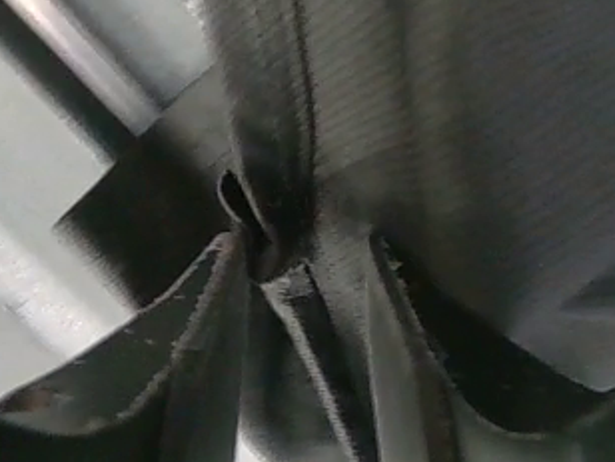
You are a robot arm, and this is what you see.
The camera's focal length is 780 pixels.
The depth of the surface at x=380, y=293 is 5 in.
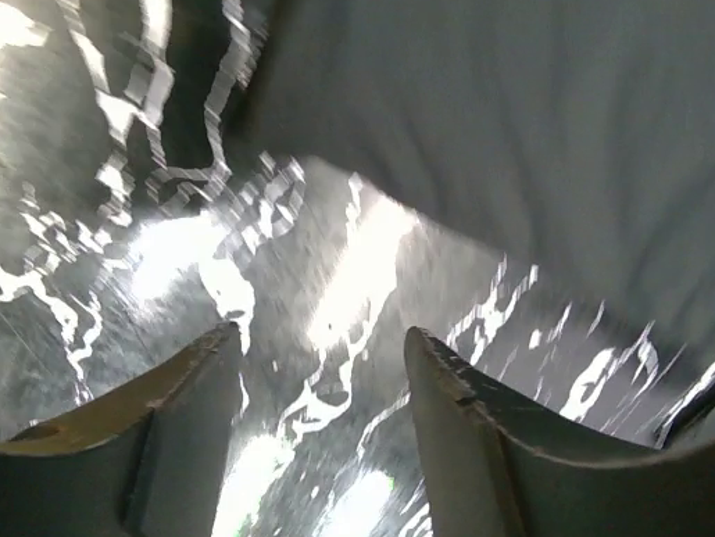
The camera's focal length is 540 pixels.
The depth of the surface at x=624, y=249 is 10 in.
